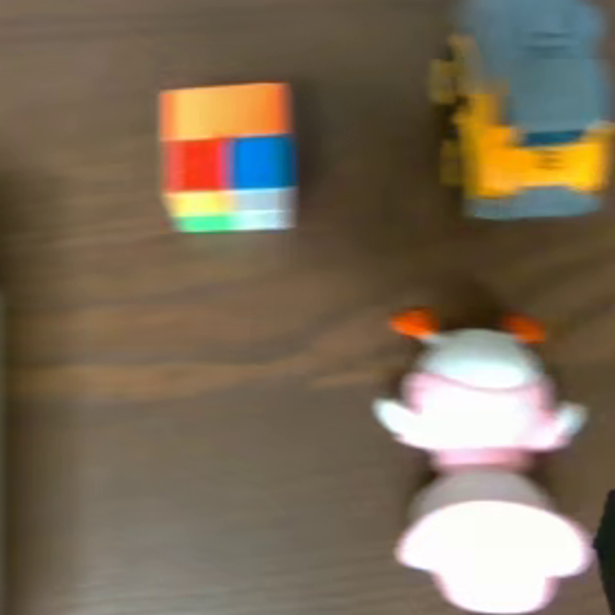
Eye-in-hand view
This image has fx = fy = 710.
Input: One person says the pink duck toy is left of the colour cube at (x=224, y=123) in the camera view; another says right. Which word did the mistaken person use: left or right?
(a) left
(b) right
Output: a
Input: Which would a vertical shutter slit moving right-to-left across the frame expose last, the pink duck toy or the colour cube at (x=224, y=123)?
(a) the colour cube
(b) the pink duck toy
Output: a
